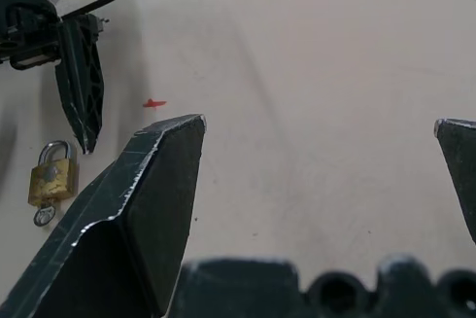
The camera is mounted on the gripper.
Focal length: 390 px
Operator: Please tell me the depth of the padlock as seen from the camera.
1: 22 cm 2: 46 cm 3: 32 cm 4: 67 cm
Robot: 1: 22 cm
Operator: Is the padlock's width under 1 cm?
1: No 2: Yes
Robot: 1: No
